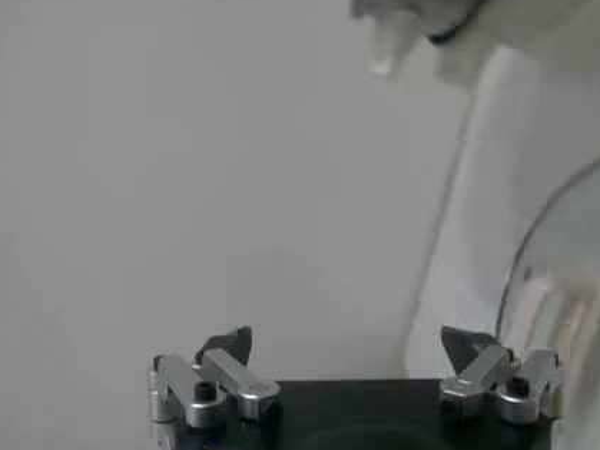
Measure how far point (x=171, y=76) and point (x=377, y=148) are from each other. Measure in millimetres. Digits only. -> 302
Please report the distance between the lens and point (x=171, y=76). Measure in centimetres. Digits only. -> 64.7
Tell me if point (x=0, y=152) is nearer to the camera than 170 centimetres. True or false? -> true
